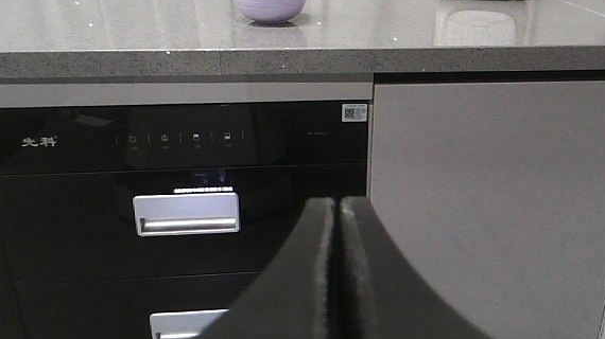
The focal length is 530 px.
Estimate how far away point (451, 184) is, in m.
0.885
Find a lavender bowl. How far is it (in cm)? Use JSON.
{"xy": [268, 2], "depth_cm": 86.1}
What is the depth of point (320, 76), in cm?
79.7
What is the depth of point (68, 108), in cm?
78.7
